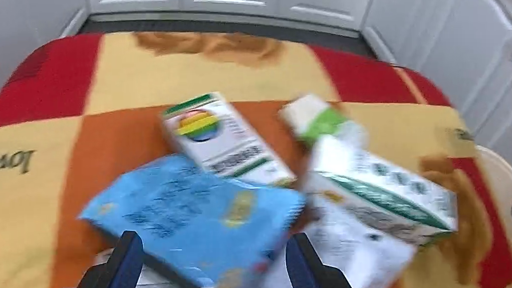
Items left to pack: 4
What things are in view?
blue packet, white packet, rainbow box, green-and-white boxes, patterned cloth
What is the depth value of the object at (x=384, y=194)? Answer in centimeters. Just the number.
17.9
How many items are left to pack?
4 items
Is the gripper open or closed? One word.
open
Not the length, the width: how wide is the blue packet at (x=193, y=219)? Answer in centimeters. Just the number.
6.6
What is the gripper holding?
nothing that can be seen
